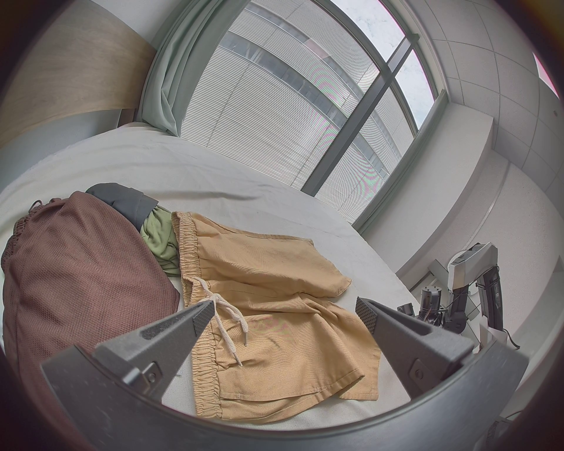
**What's the camera depth reading for the spot at 410,163?**
59.9 inches.

**How far is the spot at 270,358 from me, looking through this camera?**
7.3 inches.

**Give the depth of the spot at 346,158 relative to the camera.**
55.4 inches.

**I'd like the distance from the camera to the spot at 419,239.**
56.5 inches.

**In this picture, how far from the camera is the spot at 257,98?**
35.1 inches.

